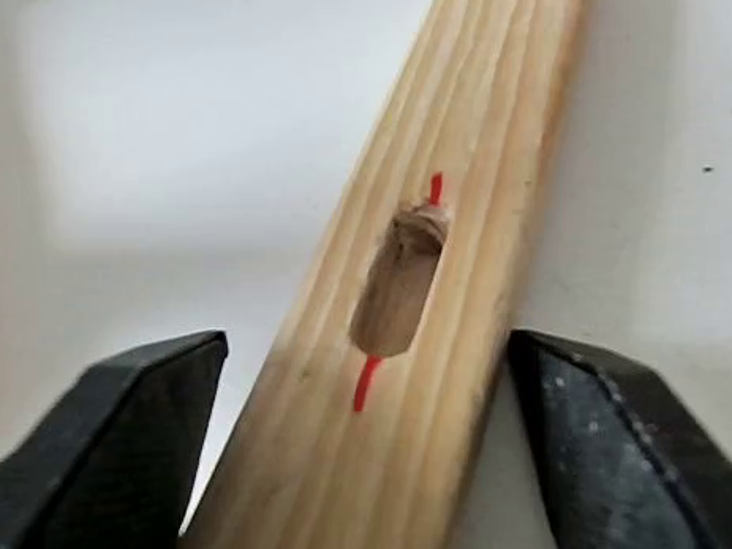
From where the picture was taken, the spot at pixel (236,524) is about 2.9 in away.
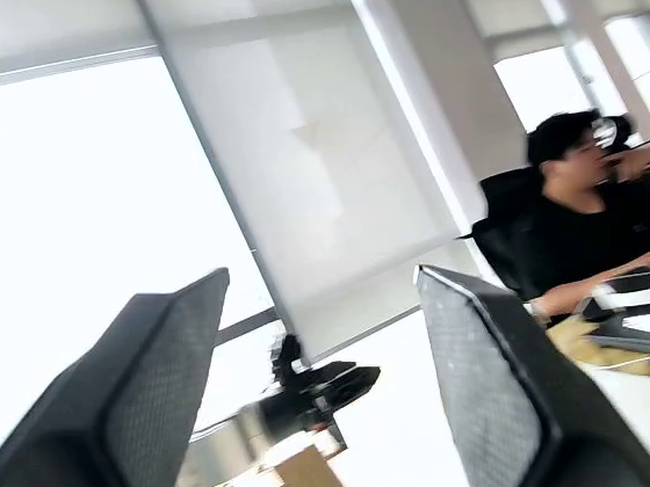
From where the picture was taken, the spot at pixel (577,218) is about 44.9 in away.
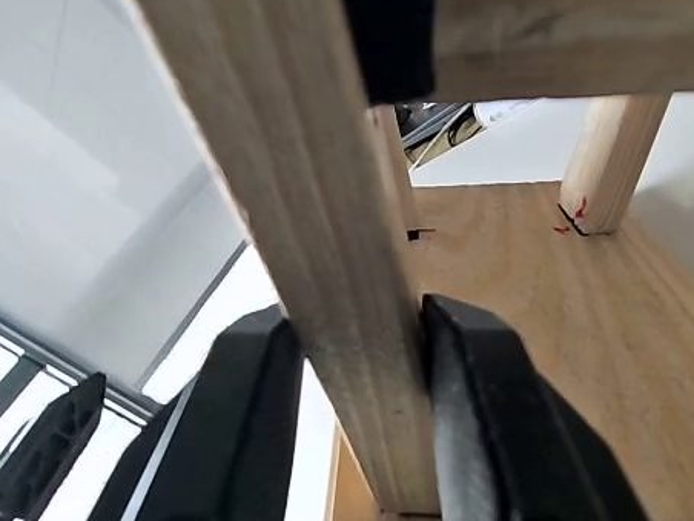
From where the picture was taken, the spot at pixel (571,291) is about 7.3 in away.
